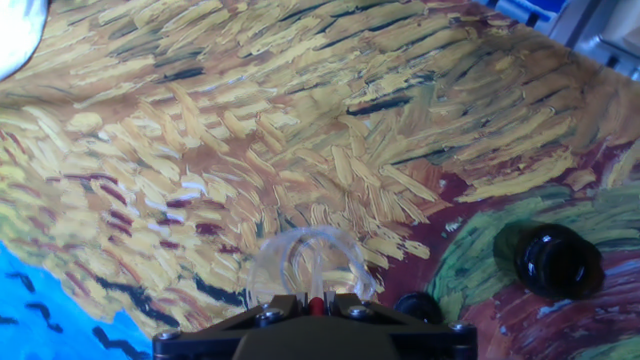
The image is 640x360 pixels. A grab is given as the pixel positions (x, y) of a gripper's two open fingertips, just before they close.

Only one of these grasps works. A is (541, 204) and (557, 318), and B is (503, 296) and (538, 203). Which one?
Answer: A

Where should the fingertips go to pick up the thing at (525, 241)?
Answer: [[533, 307], [566, 212]]

